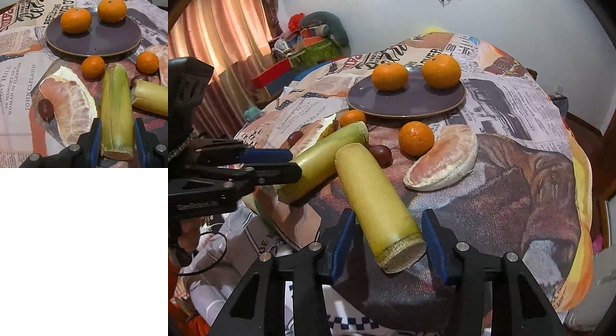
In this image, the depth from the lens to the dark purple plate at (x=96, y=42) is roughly 10 inches.
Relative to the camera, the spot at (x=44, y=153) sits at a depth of 5 inches.
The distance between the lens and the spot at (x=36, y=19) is 12 inches.
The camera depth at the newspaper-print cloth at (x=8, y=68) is 8 inches.
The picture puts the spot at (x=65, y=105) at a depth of 6 inches.
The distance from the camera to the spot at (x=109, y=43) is 10 inches.
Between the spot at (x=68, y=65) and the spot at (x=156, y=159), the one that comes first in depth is the spot at (x=156, y=159).
